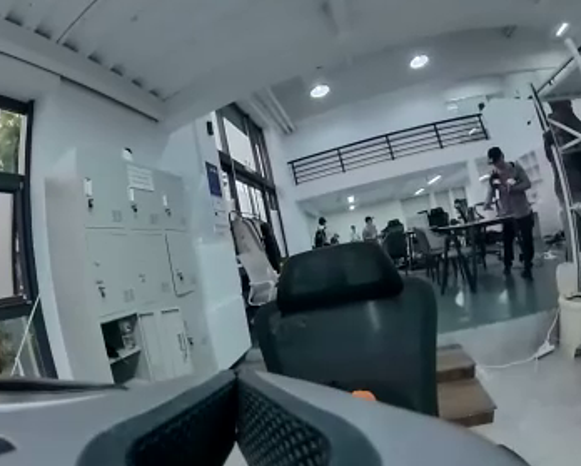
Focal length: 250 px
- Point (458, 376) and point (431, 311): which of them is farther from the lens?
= point (458, 376)
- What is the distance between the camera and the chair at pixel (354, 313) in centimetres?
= 69.3
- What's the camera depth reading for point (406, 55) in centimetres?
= 465.7
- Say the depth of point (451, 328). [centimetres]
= 175.8
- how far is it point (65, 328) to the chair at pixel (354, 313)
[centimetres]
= 146.6
